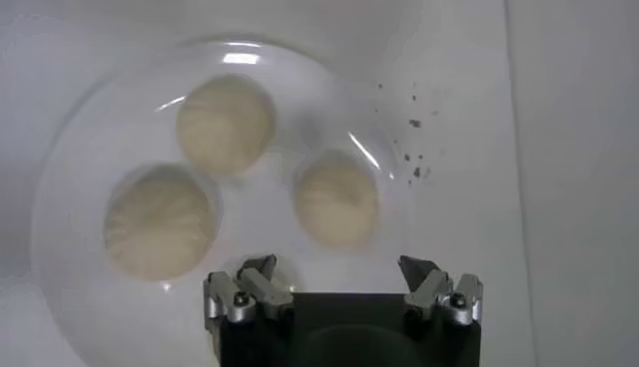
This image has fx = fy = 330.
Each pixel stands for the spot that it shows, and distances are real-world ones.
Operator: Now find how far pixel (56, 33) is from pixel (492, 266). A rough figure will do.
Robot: ~19 inches.
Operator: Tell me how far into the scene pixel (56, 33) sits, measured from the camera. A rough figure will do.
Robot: ~11 inches.
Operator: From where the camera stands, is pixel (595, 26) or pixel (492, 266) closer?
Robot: Pixel (492, 266).
